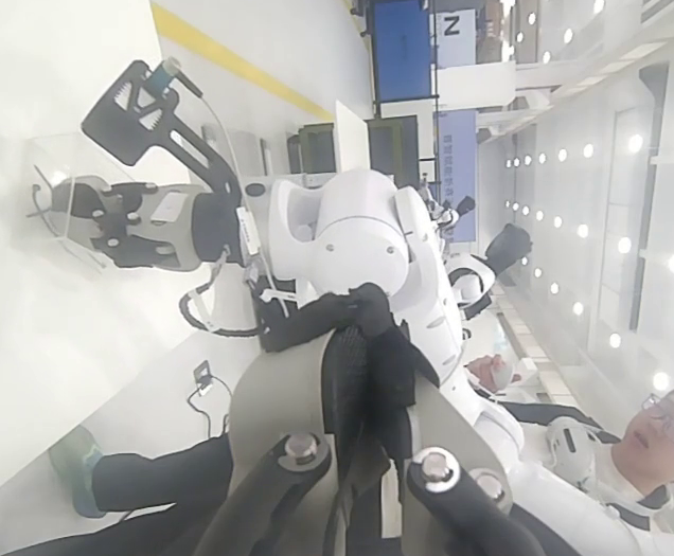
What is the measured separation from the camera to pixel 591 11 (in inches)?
253.85

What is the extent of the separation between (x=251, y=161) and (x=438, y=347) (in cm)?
260.2

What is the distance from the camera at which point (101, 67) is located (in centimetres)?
52.4

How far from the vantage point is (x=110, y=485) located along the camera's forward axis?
115.3 centimetres

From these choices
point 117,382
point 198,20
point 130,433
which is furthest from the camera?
point 198,20

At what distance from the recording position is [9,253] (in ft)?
1.274

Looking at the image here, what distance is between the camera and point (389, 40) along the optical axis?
6.536 m

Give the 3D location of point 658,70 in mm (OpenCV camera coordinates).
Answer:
(3853, -2392, 5695)

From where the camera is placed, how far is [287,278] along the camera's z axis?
0.391 meters

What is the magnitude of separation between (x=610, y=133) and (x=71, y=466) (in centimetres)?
731.4

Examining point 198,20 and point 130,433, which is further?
point 198,20

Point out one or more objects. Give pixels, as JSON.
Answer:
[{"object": "clear box", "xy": [48, 158]}]

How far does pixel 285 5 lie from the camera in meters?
3.732

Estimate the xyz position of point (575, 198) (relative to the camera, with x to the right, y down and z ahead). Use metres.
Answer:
(3.519, -1.087, 6.812)

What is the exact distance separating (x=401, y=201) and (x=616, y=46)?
7066 mm

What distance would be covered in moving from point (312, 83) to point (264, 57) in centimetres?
106.4

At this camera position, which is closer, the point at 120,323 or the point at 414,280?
the point at 414,280

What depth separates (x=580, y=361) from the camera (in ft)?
21.139
